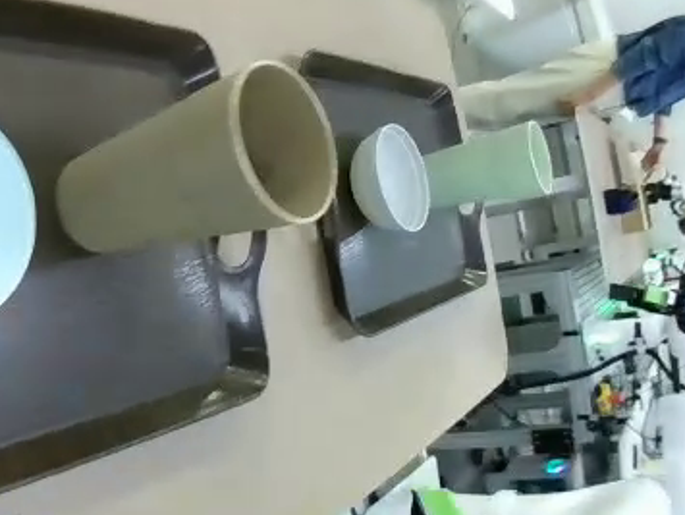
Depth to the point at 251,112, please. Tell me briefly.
Along the camera's viewing axis, the point at 251,112 is 39.7 cm out.
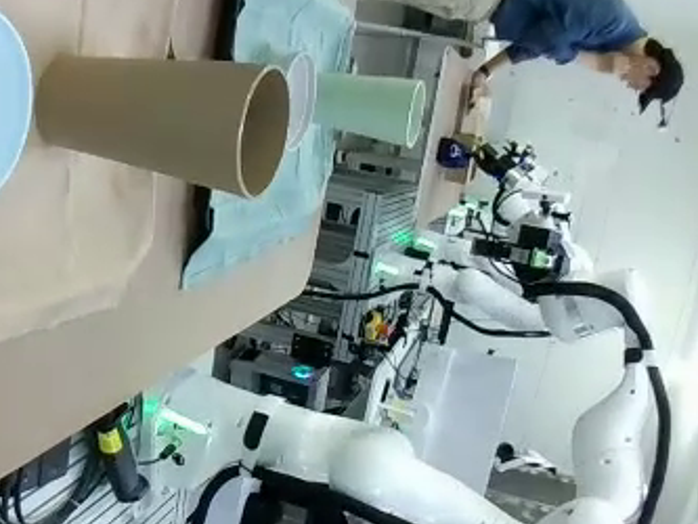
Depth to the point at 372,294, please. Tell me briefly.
Along the camera's viewing axis, the point at 372,294 is 260.3 cm out.
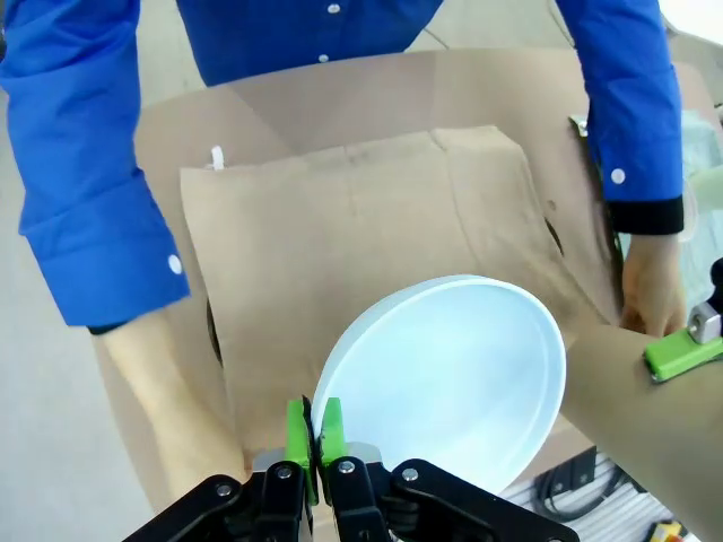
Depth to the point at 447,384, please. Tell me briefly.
Along the camera's viewing axis, the point at 447,384 is 16.2 cm out.
